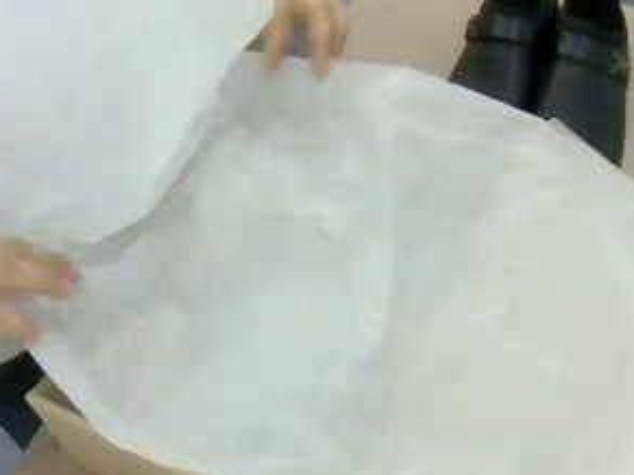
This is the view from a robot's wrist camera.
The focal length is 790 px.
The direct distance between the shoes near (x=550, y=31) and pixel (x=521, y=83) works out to three inches.
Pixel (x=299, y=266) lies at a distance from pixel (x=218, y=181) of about three inches.
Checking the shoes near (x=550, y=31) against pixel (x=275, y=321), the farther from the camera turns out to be the shoes near (x=550, y=31).
